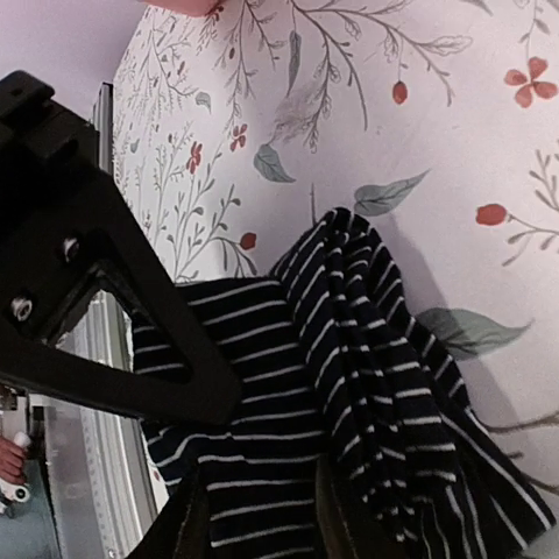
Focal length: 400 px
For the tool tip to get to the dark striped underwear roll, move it 21mm to the right, 24mm up and 13mm forward.
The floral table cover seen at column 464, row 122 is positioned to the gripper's right.
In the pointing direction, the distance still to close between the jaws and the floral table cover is 36mm.
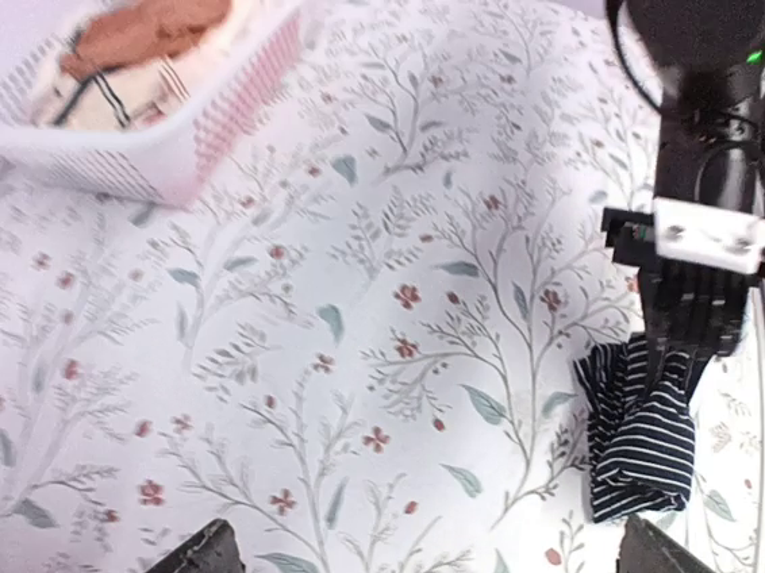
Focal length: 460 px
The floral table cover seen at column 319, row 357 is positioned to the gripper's left.
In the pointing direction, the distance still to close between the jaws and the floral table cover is 167mm.
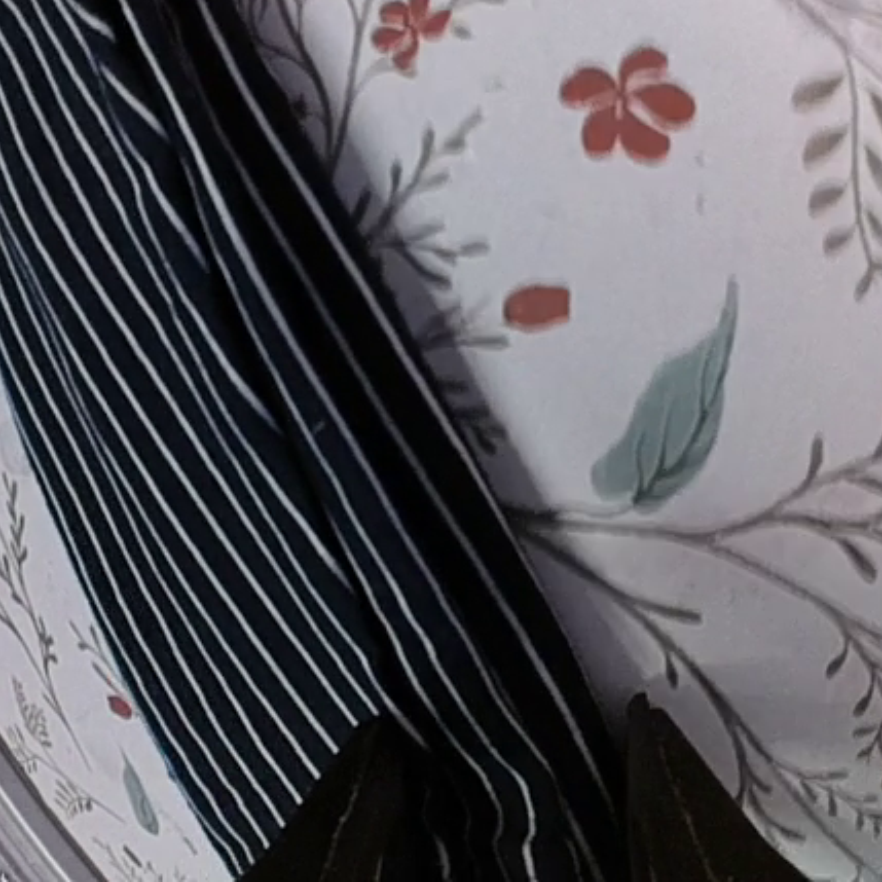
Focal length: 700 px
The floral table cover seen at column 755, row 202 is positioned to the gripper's right.
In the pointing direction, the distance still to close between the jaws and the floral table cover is 19mm.
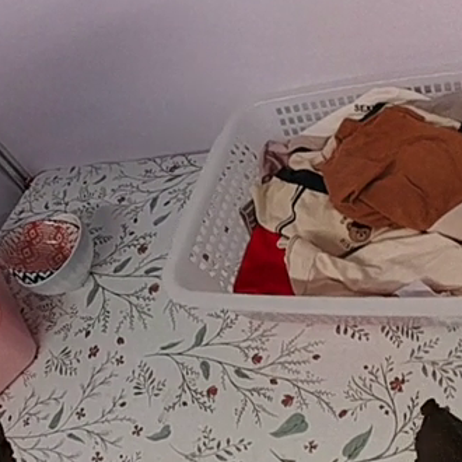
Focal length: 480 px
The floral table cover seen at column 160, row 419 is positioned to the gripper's left.
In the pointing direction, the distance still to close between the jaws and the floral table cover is 240mm.
